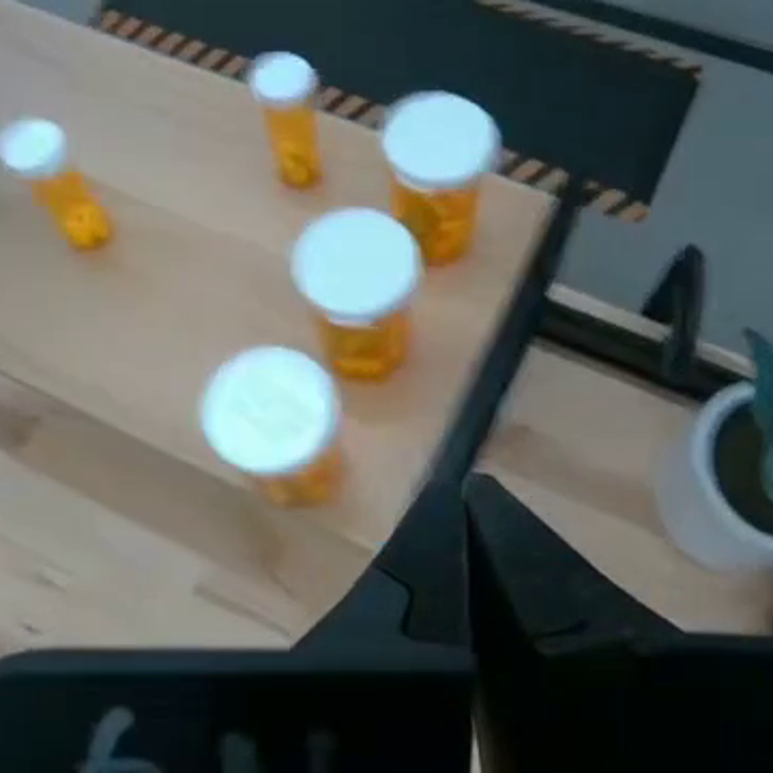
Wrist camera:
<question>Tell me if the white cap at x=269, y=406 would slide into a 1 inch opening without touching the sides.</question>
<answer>No</answer>
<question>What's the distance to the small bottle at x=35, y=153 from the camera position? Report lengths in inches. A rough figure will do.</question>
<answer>Around 11 inches.</answer>
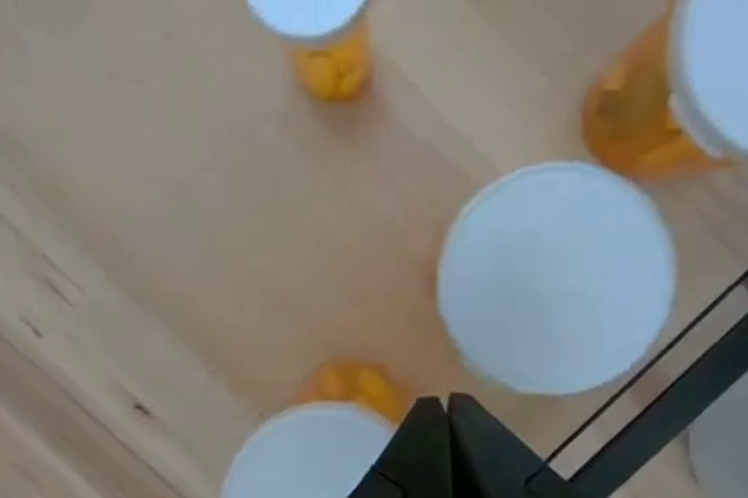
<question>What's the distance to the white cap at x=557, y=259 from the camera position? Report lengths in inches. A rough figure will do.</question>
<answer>Around 4 inches.</answer>
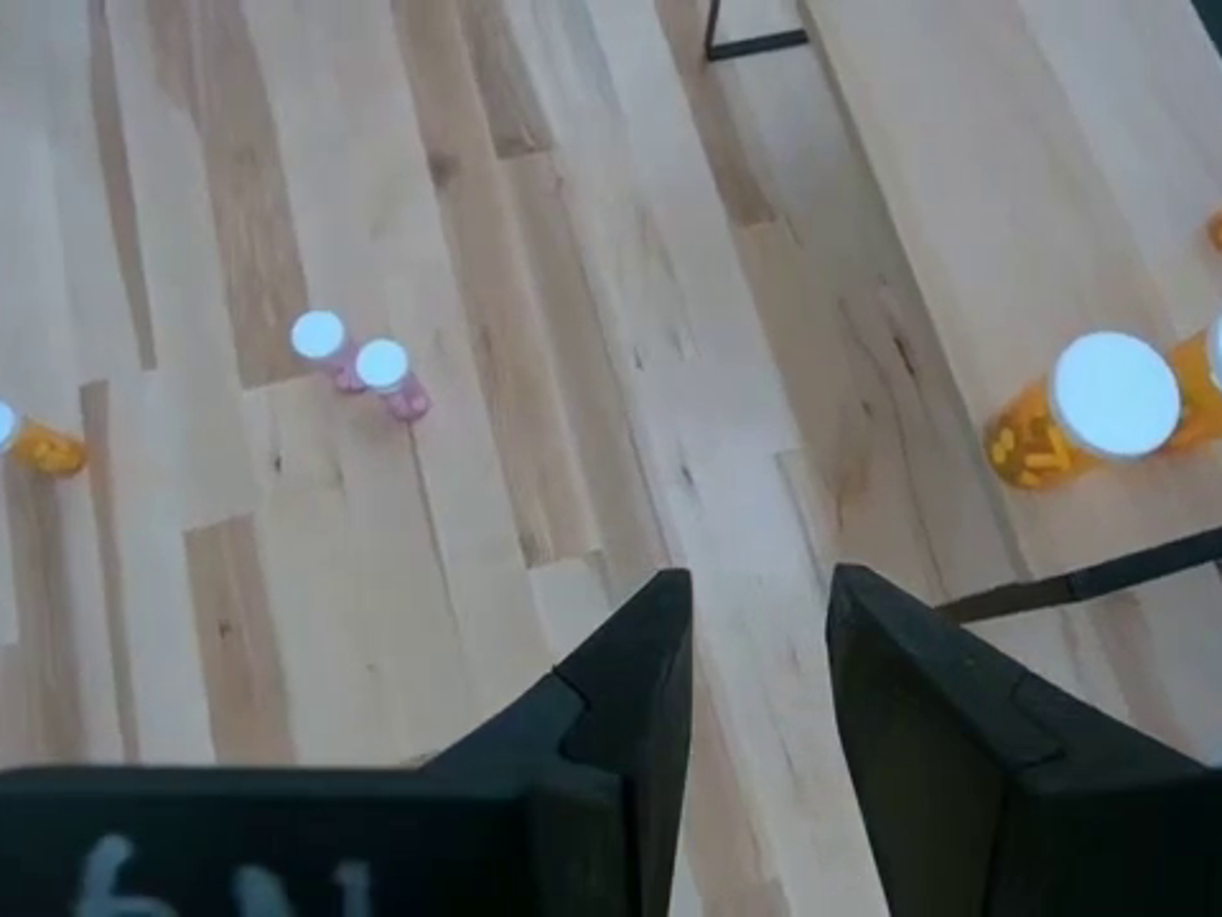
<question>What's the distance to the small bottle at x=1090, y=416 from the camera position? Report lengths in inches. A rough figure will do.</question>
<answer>Around 11 inches.</answer>
